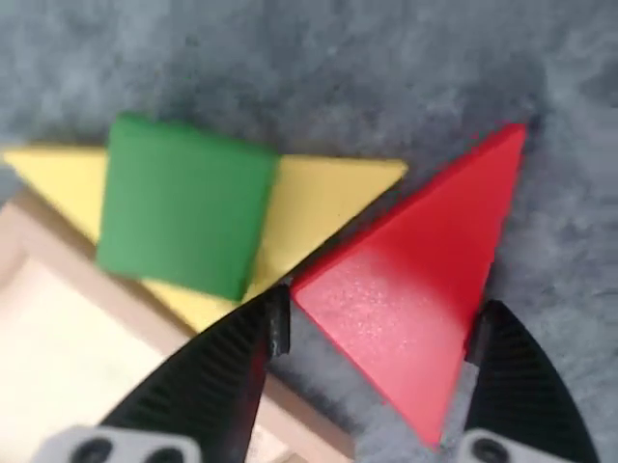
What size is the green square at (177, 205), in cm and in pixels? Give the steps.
True span: about 3.5 cm
Edge pixels: (105, 189), (262, 224)
Span in pixels = sqrt((262 - 105)^2 + (224 - 189)^2) = 161 px
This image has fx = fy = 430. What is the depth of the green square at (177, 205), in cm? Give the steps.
Distance from the camera = focal length * true span / span in pixels = 430 * 3.5 / 161 = 9.3 cm
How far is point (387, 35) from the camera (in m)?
0.10
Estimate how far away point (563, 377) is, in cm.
12.8
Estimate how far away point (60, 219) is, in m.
0.11
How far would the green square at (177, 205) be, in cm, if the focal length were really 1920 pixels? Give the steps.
Distance from the camera = focal length * true span / span in pixels = 1920 * 3.5 / 161 = 41.7 cm
